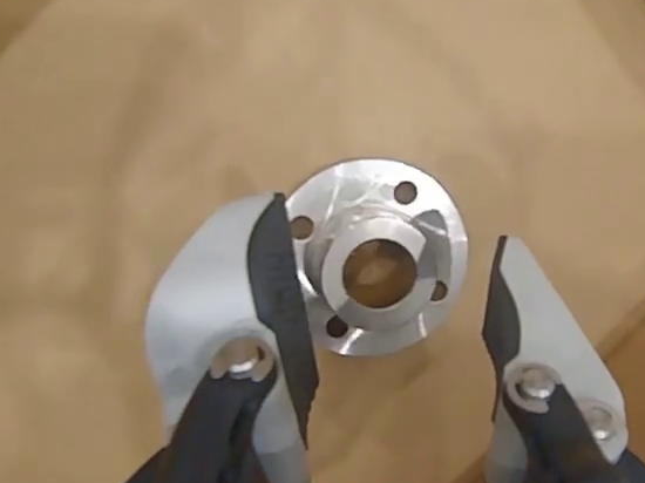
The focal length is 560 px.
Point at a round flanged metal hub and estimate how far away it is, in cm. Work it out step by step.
Pixel: (378, 231)
Endpoints: (364, 160), (402, 348)
Size in the image = √((402 − 364)² + (348 − 160)²) = 192 px
True size ≈ 5.3 cm
Depth = focal length × true size ÷ size in the image = 560 × 5.3 ÷ 192 = 15.5 cm
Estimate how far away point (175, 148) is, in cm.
14.7
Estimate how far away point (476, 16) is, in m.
0.15
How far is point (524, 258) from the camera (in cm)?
12.2
